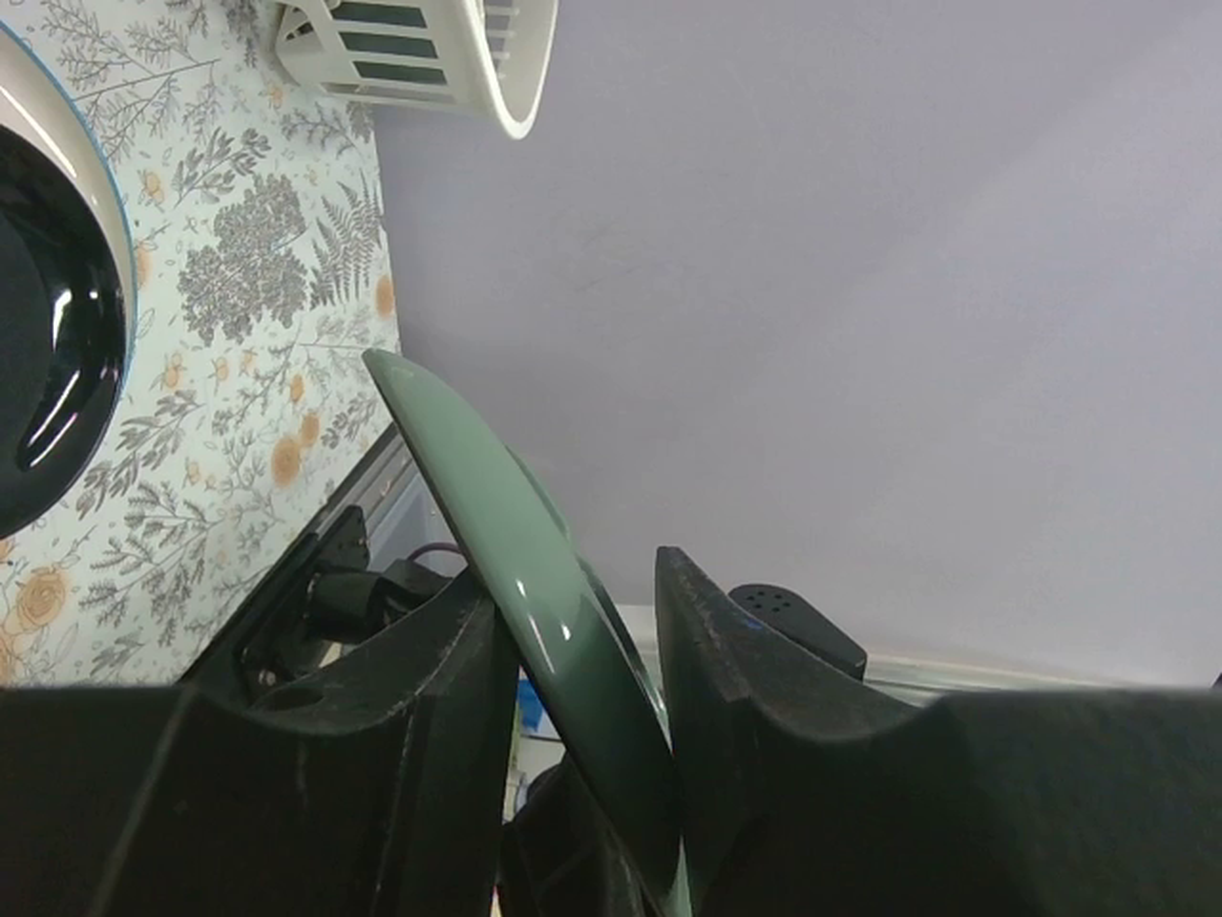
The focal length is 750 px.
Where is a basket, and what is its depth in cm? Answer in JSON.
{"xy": [451, 56], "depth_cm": 44.0}
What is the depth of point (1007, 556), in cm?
81.2
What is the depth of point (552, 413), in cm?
81.8
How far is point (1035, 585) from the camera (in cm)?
82.5
